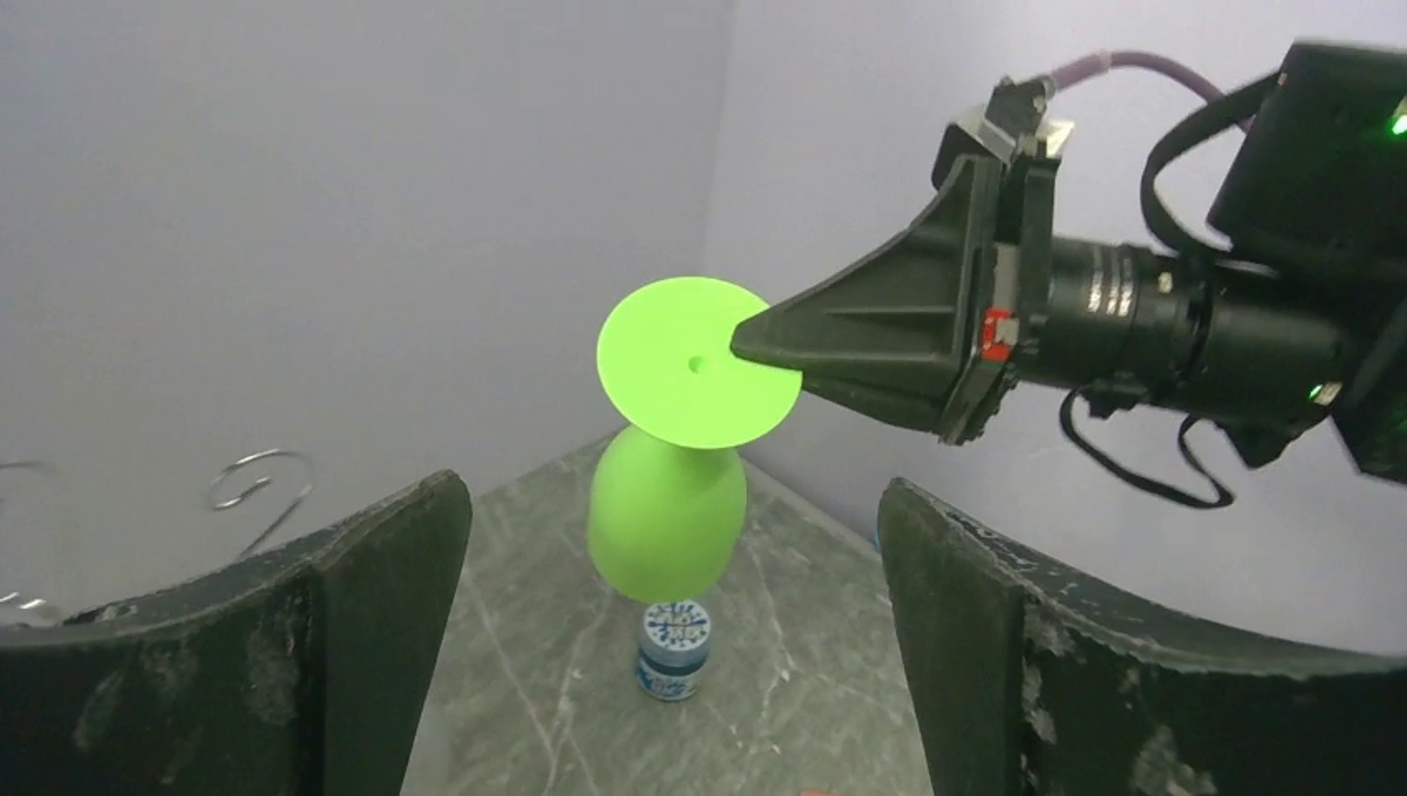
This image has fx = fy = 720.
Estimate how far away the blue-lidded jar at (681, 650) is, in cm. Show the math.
True size ≈ 6.0 cm
Endpoints: (638, 645), (708, 654)
Size in the image = √((708 − 638)² + (654 − 645)²) = 71 px
Distance from the camera = focal length × true size / size in the image = 720 × 6.0 / 71 = 60.8 cm
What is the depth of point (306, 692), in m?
0.087
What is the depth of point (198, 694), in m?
0.069
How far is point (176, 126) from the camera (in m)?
0.459
